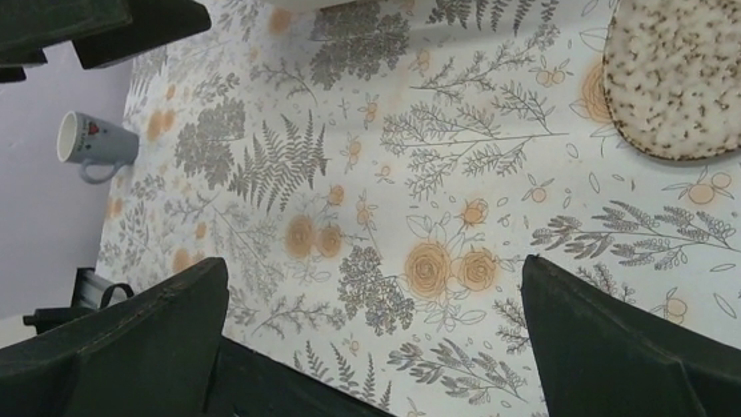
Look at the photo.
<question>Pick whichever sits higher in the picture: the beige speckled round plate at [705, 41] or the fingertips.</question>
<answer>The beige speckled round plate at [705, 41]</answer>
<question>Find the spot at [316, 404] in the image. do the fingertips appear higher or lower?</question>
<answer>Higher</answer>
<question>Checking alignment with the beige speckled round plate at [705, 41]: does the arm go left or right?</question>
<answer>Right</answer>
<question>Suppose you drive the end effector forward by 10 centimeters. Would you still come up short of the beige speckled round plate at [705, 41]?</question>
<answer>Yes</answer>
